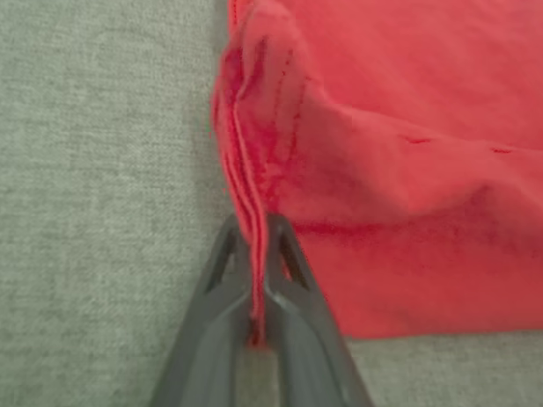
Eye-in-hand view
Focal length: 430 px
depth reading for pixel x=184, y=52: 139 millimeters
depth reading for pixel x=478, y=130: 172 millimeters
depth reading for pixel x=101, y=226: 97 millimeters
depth reading for pixel x=500, y=77: 195 millimeters
